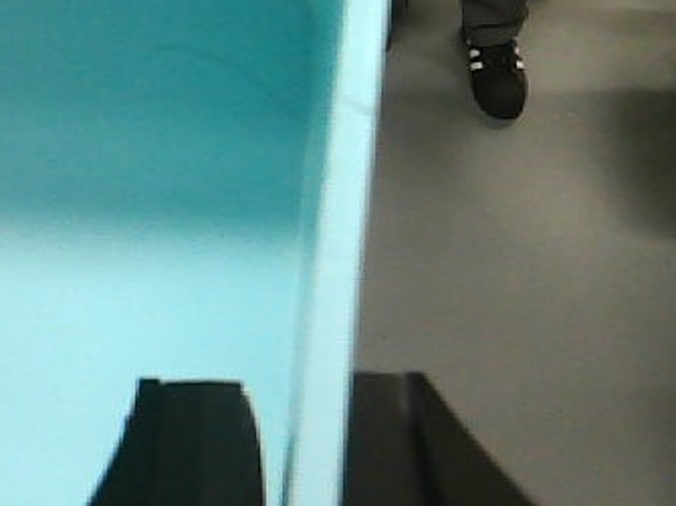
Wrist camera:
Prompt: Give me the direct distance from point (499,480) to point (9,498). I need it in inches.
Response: 6.5 inches

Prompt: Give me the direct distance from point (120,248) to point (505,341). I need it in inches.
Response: 51.2 inches

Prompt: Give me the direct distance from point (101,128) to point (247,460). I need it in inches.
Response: 5.7 inches

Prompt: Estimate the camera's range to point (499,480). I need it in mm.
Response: 93 millimetres

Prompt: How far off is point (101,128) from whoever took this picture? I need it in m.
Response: 0.225 metres

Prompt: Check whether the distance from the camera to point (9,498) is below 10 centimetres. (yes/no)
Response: no

